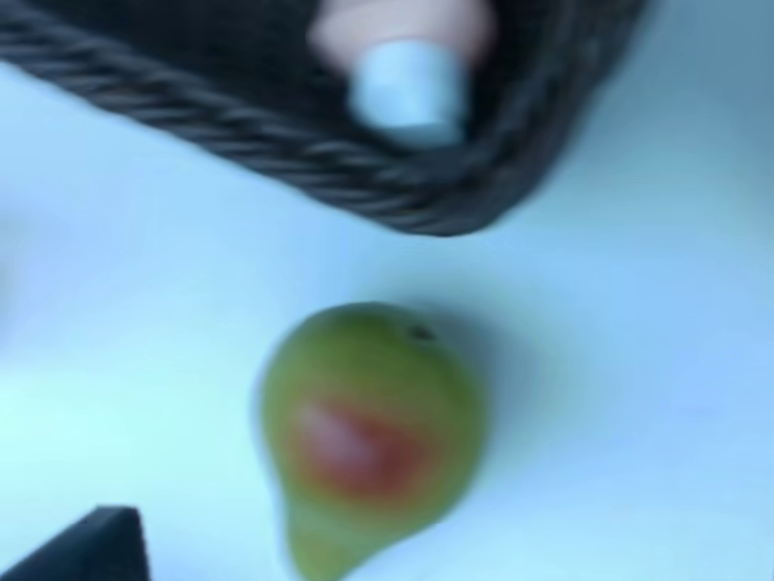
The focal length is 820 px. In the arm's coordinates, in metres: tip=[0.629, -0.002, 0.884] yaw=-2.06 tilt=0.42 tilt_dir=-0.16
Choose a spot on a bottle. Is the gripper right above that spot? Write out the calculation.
Bottle: pixel (406, 53)
Going straight down, the gripper lands at: (517, 424)
Offset right in the picture ≈ -0.024 m
Offset up in the picture ≈ 0.103 m
Picture right, in the arm's axes = (cos(yaw), sin(yaw)) = (cos(-2.06), sin(-2.06)) = (-0.470, -0.883)
Picture up, in the arm's axes = (-sin(yaw), cos(yaw)) = (0.883, -0.470)
Move = offset right × picture right + offset up × picture up = -0.024 × (-0.470, -0.883) + 0.103 × (0.883, -0.470) = (0.102, -0.027) m
Goal = tip + move = (0.629, -0.002) + (0.102, -0.027) = (0.731, -0.029) m
Length of the move = √(0.102² + (-0.027)²) = 0.106 m
Lined up (within 0.02 m)? 0.106 ≥ 0.02, so no
